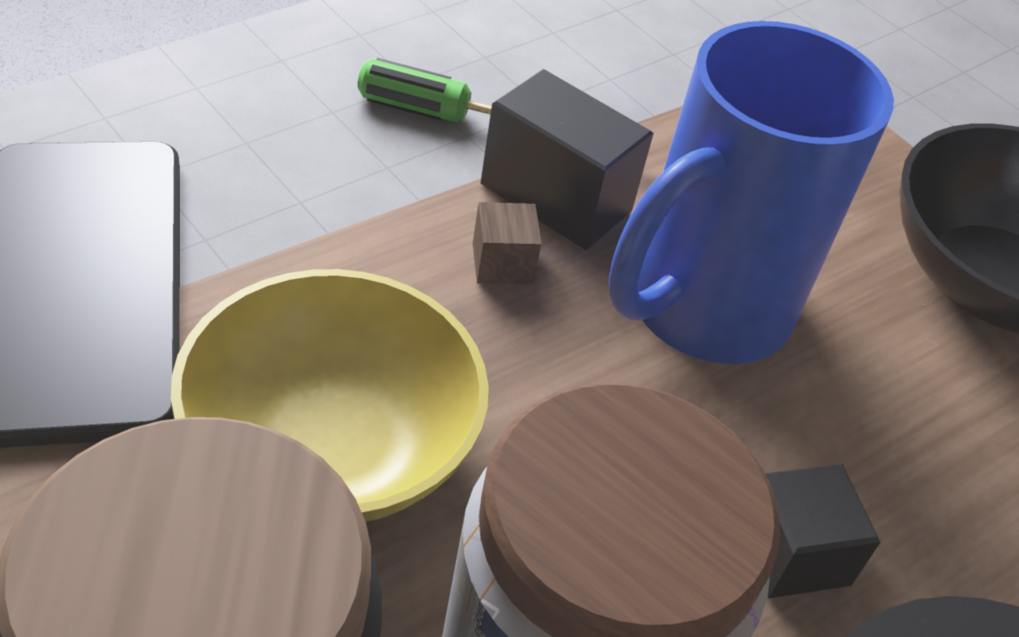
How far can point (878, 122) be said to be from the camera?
0.38 m

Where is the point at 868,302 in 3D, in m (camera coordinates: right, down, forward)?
(0.144, -0.006, 0.479)

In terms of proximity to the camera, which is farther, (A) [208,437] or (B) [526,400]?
(B) [526,400]

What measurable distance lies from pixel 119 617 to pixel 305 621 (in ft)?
0.11

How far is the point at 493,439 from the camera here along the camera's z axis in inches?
16.12

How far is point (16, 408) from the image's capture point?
383mm

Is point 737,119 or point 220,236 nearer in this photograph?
point 737,119

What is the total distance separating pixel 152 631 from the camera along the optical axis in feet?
0.72

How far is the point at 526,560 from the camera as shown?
251 mm

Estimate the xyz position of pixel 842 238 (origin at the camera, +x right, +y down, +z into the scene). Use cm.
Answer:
(14.0, -3.4, 50.3)

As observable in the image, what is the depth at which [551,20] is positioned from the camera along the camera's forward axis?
0.58 meters

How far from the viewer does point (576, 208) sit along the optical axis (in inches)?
18.37

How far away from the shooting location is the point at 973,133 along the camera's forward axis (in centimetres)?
50.4

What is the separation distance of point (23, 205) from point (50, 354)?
0.07 metres

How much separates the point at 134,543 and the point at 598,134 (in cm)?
27.6

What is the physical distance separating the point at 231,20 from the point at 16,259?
4.644ft

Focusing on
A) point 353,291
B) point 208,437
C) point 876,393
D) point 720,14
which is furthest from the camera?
point 720,14
